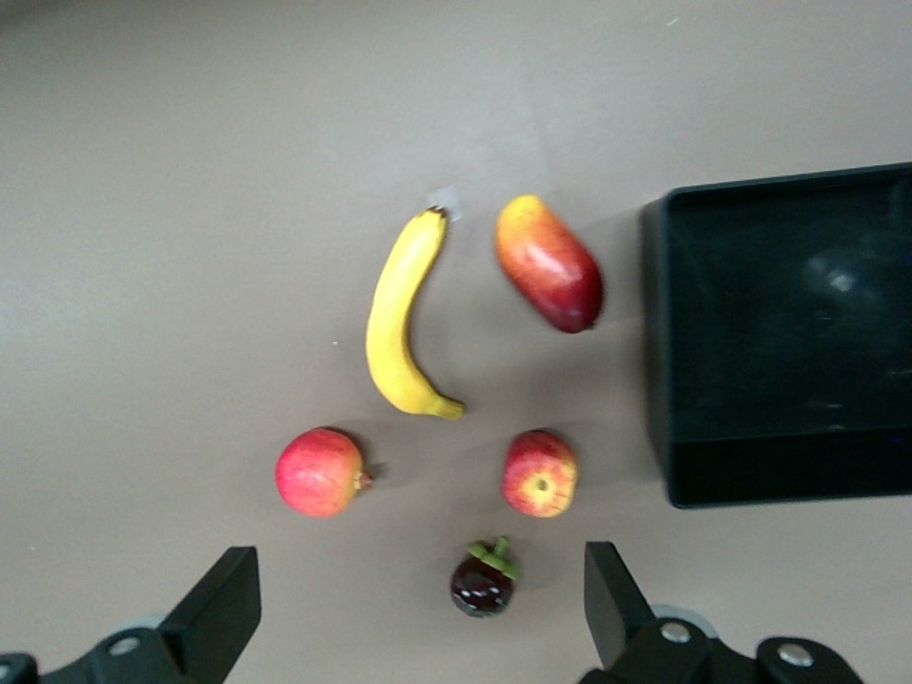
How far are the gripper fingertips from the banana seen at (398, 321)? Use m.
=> Distance is 0.319 m.
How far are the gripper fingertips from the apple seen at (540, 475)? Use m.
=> Distance is 0.322 m.
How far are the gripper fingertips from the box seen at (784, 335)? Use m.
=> Distance is 0.443 m.
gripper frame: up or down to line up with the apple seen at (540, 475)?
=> In the gripper's frame, the vertical direction toward the apple seen at (540, 475) is down.
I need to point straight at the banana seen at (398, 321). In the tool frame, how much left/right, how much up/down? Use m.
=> It's 0.043 m left and 0.058 m up in the gripper's frame.
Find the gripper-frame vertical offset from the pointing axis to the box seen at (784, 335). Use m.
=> The up/down offset of the box seen at (784, 335) from the tool axis, in the gripper frame, is 0.045 m up.
